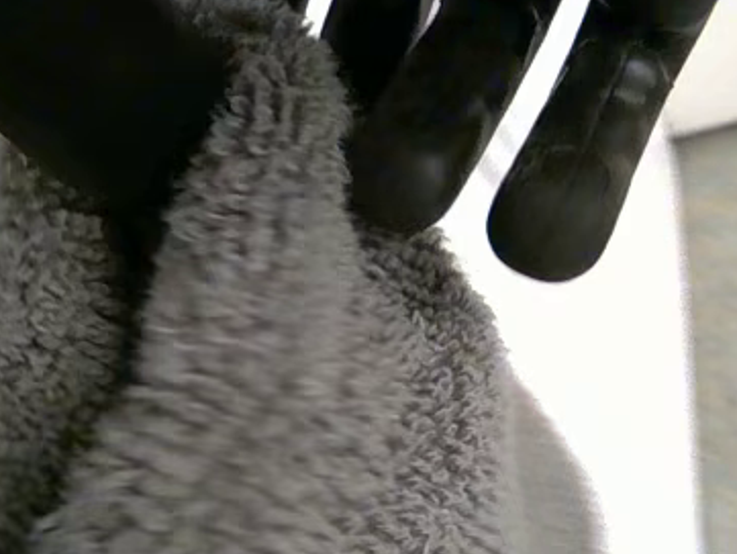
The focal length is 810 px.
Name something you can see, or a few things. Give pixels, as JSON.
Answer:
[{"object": "towel", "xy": [266, 510]}]

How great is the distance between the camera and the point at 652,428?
578 millimetres

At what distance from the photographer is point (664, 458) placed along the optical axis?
594mm

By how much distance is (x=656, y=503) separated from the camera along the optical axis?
1.815 feet

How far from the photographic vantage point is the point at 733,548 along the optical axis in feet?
2.049

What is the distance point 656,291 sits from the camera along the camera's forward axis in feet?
2.186

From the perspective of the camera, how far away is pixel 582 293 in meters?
0.504

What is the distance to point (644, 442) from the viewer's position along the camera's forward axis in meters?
0.556

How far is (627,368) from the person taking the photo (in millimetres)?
557
